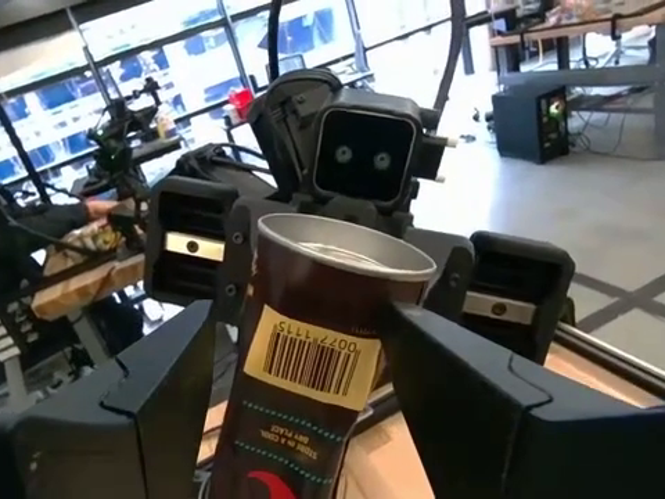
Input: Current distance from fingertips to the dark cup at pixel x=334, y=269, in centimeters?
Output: 1.7 centimeters
